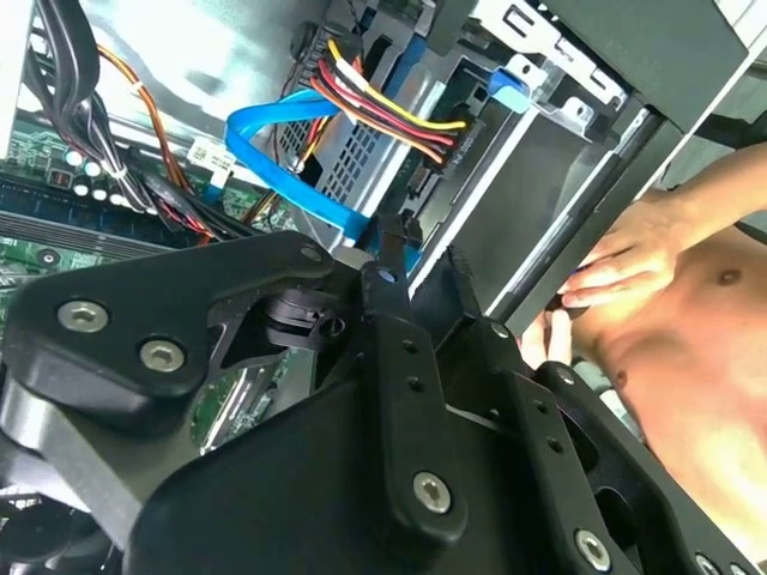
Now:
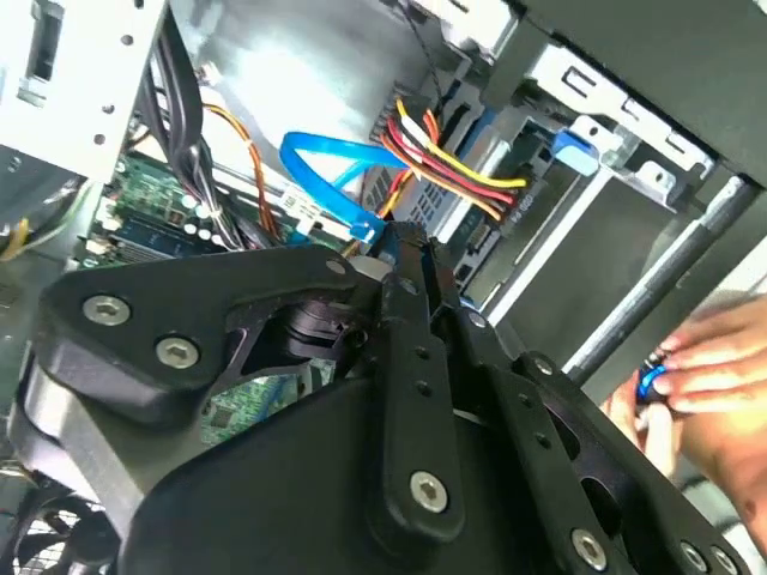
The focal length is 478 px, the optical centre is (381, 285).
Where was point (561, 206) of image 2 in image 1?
[494, 144]
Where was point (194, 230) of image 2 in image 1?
[86, 191]
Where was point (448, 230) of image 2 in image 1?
[388, 176]
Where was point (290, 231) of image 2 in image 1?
[203, 184]
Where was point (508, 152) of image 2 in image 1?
[444, 93]
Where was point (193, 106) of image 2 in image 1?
[87, 55]
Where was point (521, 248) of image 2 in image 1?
[459, 188]
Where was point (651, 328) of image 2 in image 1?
[572, 251]
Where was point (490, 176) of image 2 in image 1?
[428, 118]
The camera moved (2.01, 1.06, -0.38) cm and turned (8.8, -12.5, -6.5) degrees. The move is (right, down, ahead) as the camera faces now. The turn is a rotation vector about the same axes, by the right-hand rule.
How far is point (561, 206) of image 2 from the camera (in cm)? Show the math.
In image 1: (494, 144)
Lens distortion: small
With the camera's turn undone = (494, 144) rotated by (-8.8, 12.5, 6.5) degrees = (619, 233)
Shift in x = 619 - 561 = 58 px
Pixels from centre = 619 - 381 = 238 px
Depth = (focal length * move right - pixels from centre * move ahead) / shift = (478 * 2.01 - 238 * (-0.38)) / 58 = (960.78 - (-90.44)) / 58 = 1051.22 / 58 = 18.1 cm
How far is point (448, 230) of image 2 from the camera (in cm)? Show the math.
In image 1: (388, 176)
Lens distortion: small
With the camera's turn undone = (388, 176) rotated by (-8.8, 12.5, 6.5) degrees = (501, 257)
Shift in x = 501 - 448 = 53 px
Pixels from centre = 501 - 381 = 120 px
Depth = (focal length * move right - pixels from centre * move ahead) / shift = (478 * 2.01 - 120 * (-0.38)) / 53 = (960.78 - (-45.6)) / 53 = 1006.38 / 53 = 19.0 cm
